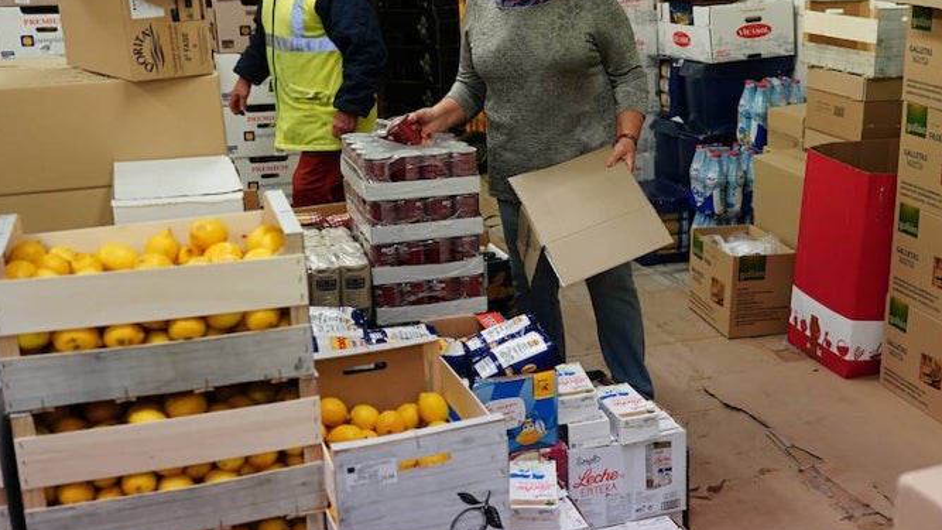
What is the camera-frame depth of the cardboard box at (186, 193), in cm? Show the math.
Opposite edges: (111, 194), (245, 185)
Actual size parallel to the image plane ≈ 28.2 cm
Size in the image = √((245 − 111)² + (194 − 185)²) = 134 px
Focal length ≈ 1120 px
Distance from the camera = focal length × actual size / size in the image = 1120 × 28.2 / 134 = 235.7 cm
